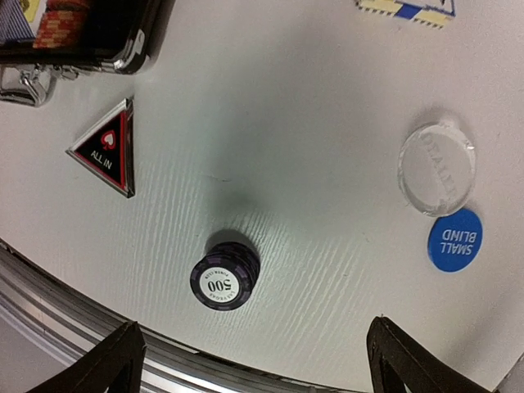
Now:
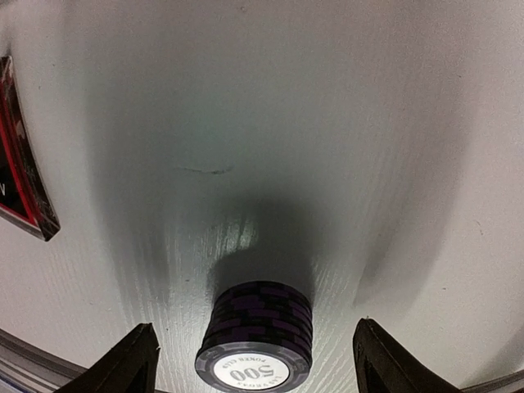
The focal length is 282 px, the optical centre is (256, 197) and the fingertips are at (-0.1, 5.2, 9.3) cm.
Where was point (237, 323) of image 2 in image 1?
[218, 253]
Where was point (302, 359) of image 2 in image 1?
[247, 278]
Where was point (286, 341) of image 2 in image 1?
[240, 265]
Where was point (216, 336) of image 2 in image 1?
[206, 258]
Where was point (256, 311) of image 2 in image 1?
[229, 250]
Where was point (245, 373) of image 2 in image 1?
[215, 285]
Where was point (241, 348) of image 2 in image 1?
[217, 263]
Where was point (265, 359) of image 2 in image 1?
[228, 274]
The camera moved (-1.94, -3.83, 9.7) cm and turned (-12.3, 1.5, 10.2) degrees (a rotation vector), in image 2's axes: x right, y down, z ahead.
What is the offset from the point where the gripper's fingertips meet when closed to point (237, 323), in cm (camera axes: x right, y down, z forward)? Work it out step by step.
Same point in image 1: (218, 253)
Lens distortion: small
With the camera's turn undone = (218, 253) rotated by (12.3, -1.5, -10.2) degrees = (216, 198)
Disparity in y = 198 − 323 = -125 px
Pixels from centre = 198 − 197 = 1 px
Depth = (focal length × move down − pixels from centre × move ahead) ÷ disparity = (282 × (-3.83) − 1 × 9.7) ÷ (-125) = (-1080.06 − 9.7) ÷ (-125) = -1089.76 ÷ (-125) = 8.7 cm
Right of the camera ≈ -0.6 cm
Down from the camera ≈ 4.2 cm
Offset = (right, down, depth) − fingertips = (-0.6, 4.2, 8.7) − (-0.1, 5.2, 9.3) = (-0.5, -1.0, -0.6) cm
Between the fingers? maybe
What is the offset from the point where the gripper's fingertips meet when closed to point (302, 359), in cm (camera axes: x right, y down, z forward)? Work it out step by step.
Same point in image 1: (247, 278)
Lens distortion: too large to triangulate
Estimated depth ≈ 8.0 cm
Right of the camera ≈ 1.5 cm
Down from the camera ≈ 5.3 cm
Offset = (right, down, depth) − fingertips = (1.5, 5.3, 8.0) − (-0.1, 5.2, 9.3) = (1.6, 0.1, -1.3) cm
Between the fingers? yes
